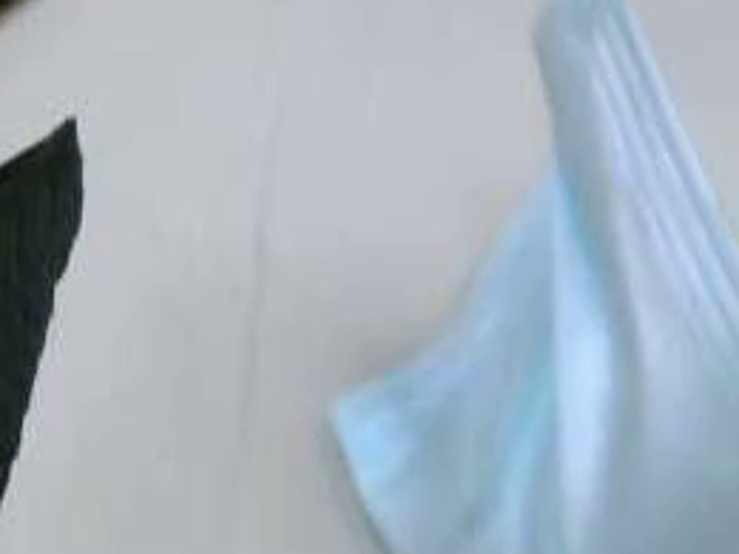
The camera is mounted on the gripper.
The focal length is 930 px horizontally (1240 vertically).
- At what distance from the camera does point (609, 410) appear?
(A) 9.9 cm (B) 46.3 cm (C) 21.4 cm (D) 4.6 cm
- C
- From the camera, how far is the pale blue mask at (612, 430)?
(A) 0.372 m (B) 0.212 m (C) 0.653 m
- B
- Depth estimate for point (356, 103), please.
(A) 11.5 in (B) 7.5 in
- A
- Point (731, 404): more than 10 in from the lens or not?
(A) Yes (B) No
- B
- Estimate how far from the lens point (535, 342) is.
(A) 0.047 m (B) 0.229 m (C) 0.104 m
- B
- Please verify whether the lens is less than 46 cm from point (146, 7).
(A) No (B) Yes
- B
